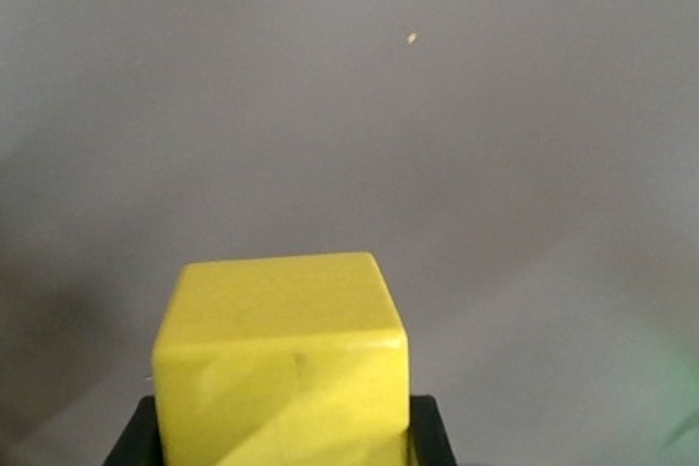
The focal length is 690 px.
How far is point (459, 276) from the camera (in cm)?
52.5
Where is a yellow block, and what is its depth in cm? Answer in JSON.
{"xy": [281, 355], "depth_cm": 12.8}
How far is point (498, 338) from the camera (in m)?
0.56
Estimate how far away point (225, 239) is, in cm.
47.4
